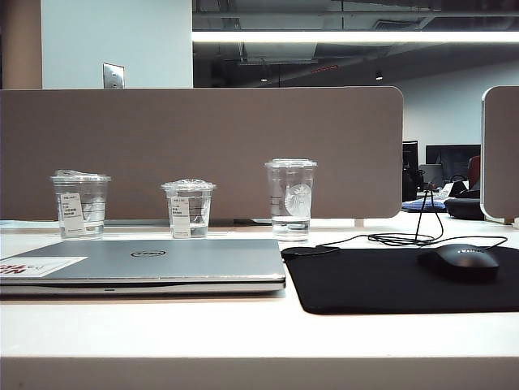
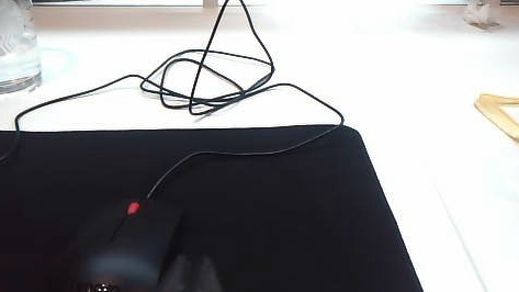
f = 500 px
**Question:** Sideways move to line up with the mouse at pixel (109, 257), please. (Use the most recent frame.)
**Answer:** left 6.4 centimetres

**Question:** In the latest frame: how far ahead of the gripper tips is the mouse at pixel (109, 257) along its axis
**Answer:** 11.5 centimetres

